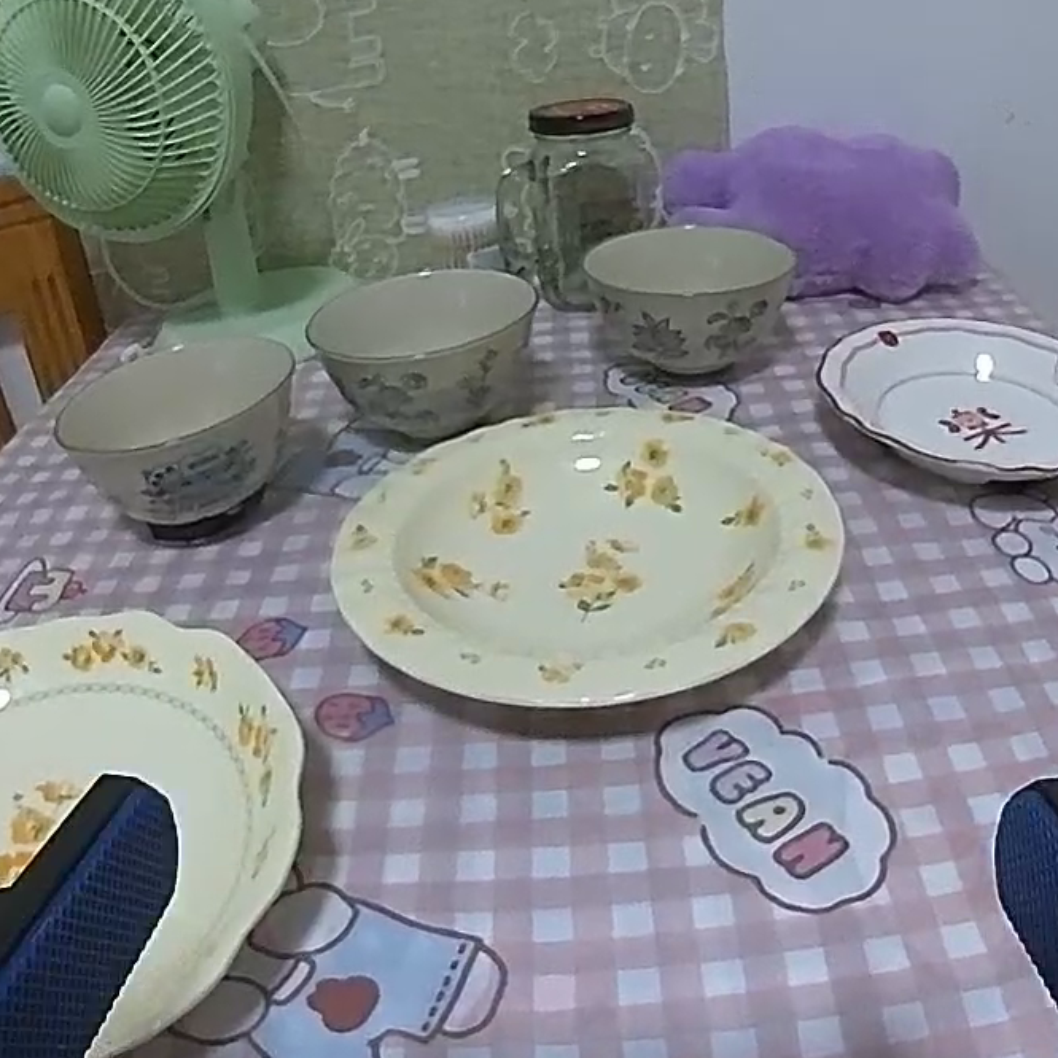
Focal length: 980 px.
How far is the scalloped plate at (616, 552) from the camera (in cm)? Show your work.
Actual size: about 20.2 cm
Edge pixels: (331, 578), (842, 538)
Size in the image = sqrt((842 - 331)^2 + (578 - 538)^2) = 513 px
Depth = focal length * actual size / size in the image = 980 * 20.2 / 513 = 38.6 cm
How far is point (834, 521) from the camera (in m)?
0.387
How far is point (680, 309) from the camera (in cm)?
51.7
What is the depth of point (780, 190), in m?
0.657
